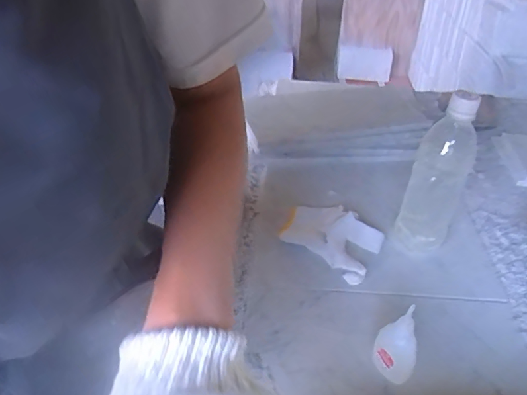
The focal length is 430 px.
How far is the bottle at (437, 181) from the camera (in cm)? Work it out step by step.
Opposite edges: (471, 92), (409, 252)
Real size ≈ 20.8 cm
Apparent size = √((471 − 409)² + (252 − 92)²) = 172 px
Distance = focal length × real size ÷ apparent size = 430 × 20.8 ÷ 172 = 52.0 cm
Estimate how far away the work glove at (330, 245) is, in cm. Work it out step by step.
Opposite edges: (285, 221), (366, 273)
Real size ≈ 12.3 cm
Apparent size = √((366 − 285)² + (273 − 221)²) = 96 px
Distance = focal length × real size ÷ apparent size = 430 × 12.3 ÷ 96 = 55.1 cm
